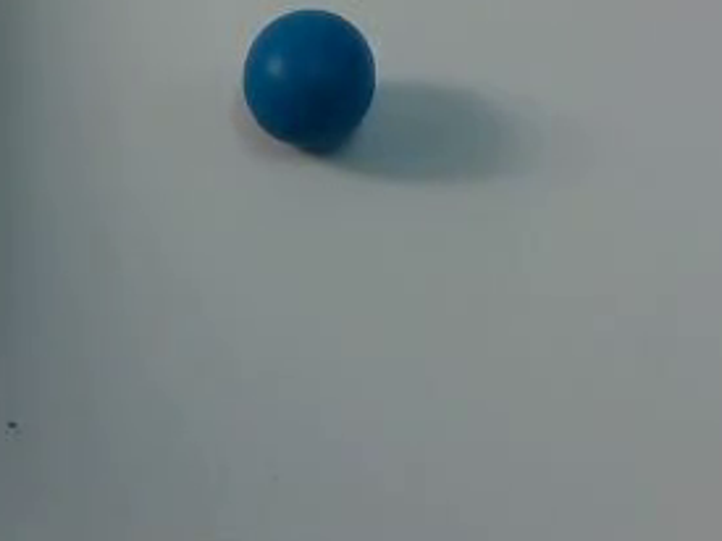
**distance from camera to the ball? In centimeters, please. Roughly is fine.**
~48 cm

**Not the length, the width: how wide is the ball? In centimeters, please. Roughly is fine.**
~4 cm

